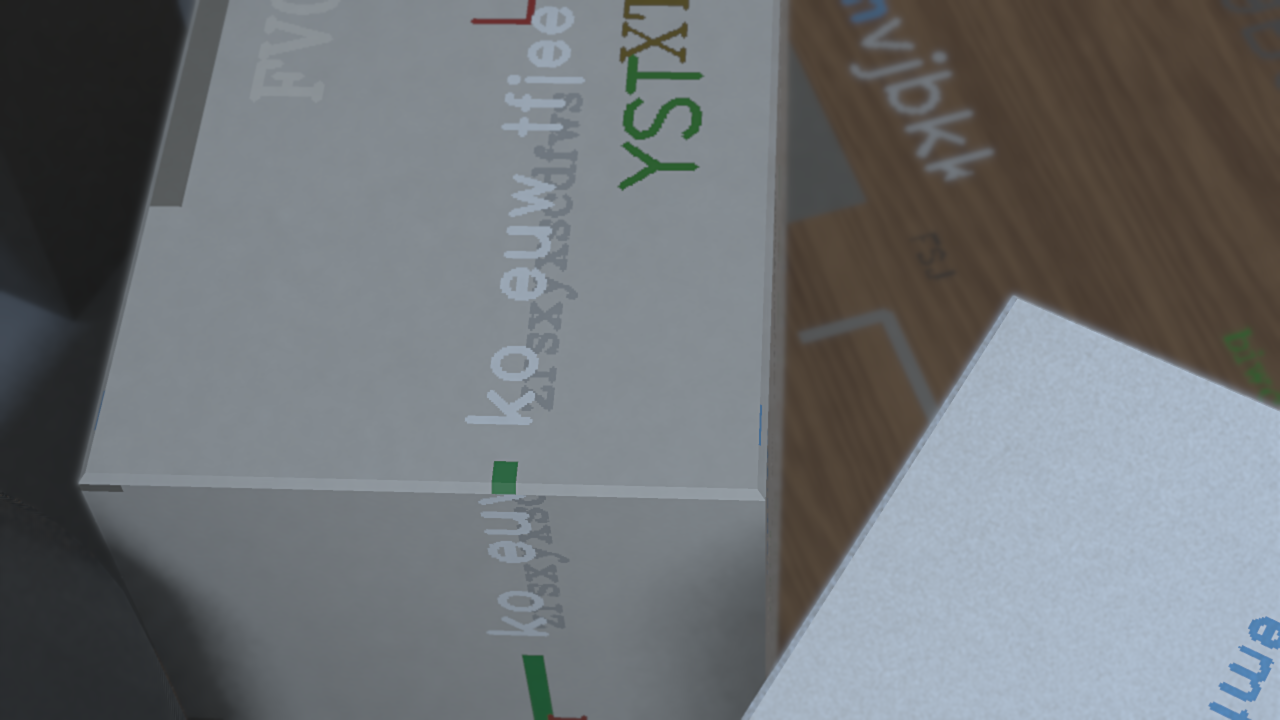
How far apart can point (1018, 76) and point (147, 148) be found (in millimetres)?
193

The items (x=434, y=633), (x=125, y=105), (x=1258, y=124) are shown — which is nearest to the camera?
(x=434, y=633)

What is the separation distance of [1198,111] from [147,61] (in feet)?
0.75

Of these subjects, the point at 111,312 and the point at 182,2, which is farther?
the point at 182,2

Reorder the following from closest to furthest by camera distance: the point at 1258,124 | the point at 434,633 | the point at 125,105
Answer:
the point at 434,633 → the point at 125,105 → the point at 1258,124

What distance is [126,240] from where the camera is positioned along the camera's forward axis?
0.47m

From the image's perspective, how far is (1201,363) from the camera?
45.1 centimetres

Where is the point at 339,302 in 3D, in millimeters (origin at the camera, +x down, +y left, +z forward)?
(-6, 30, 223)

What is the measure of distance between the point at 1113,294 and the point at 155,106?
0.665 feet

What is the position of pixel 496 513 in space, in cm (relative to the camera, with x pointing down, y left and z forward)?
(1.5, 1.4, 21.3)

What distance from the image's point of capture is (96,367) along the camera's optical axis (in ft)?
1.48

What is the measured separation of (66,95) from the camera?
16.81 inches

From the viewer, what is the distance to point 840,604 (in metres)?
0.18

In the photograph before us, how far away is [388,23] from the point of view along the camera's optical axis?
24.5 centimetres

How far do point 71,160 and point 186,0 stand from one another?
8.7cm

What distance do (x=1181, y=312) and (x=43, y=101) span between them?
23.2 centimetres

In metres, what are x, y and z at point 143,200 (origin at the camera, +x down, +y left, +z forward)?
(-0.034, 0.104, 0.466)

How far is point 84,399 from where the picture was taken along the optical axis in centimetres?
44.6

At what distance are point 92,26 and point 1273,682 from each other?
30.7cm

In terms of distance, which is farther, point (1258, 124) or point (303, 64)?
point (1258, 124)

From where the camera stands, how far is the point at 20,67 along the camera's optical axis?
0.41 meters

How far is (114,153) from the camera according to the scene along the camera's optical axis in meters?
0.45
